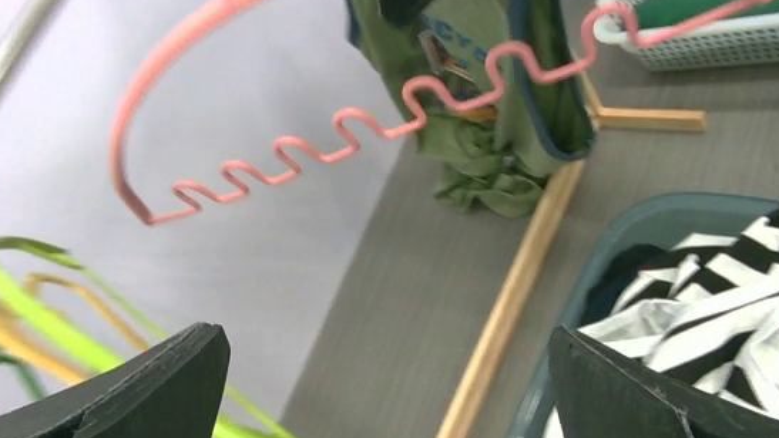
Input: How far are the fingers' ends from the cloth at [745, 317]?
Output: 31.6 cm.
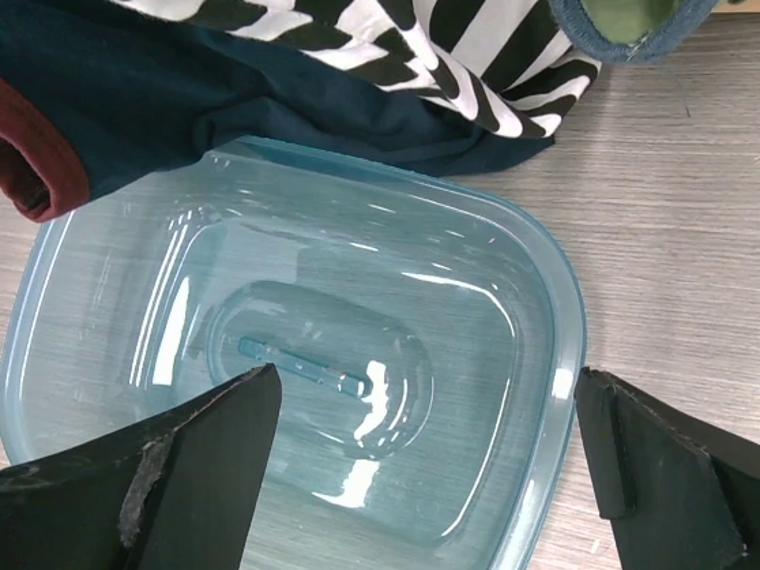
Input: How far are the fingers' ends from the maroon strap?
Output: 17.7 cm.
